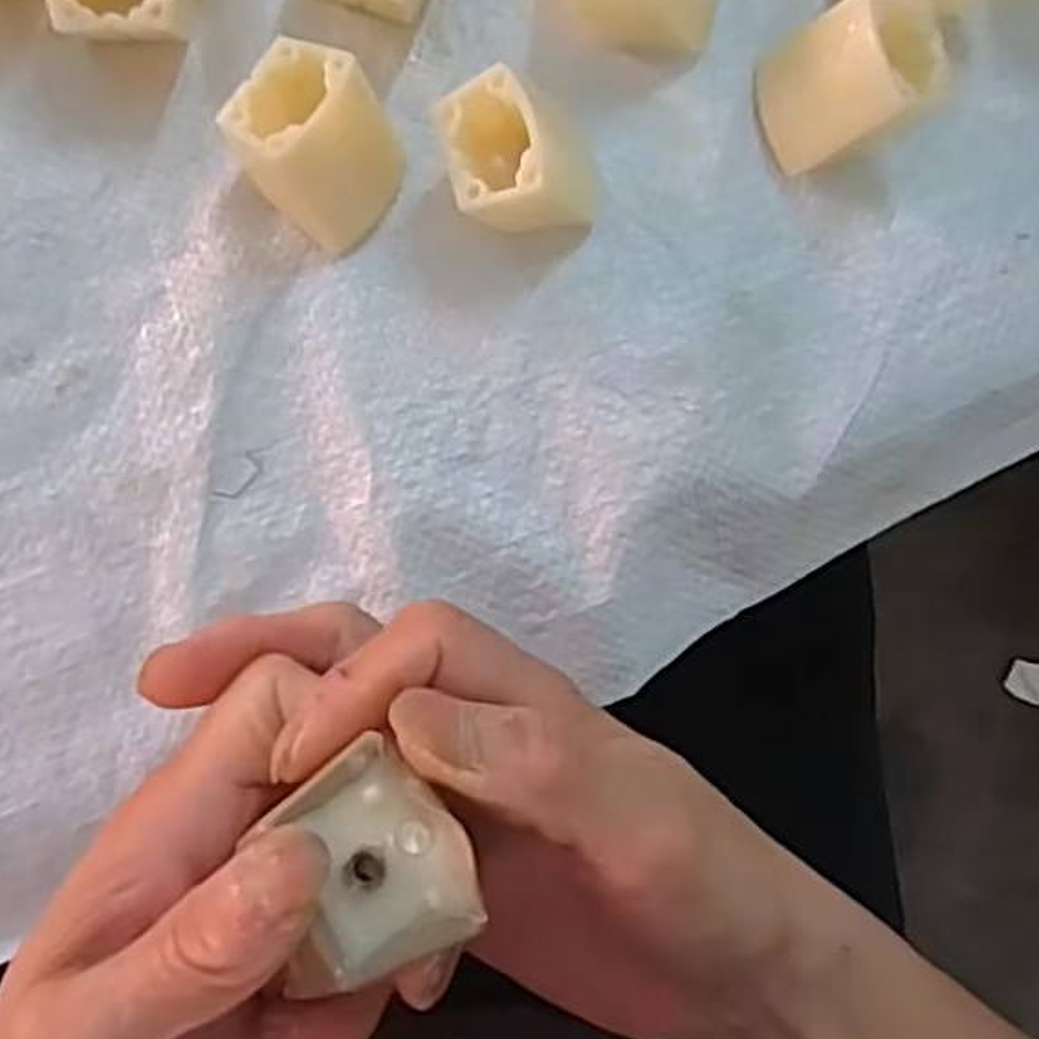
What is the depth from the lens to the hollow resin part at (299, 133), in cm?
28.7
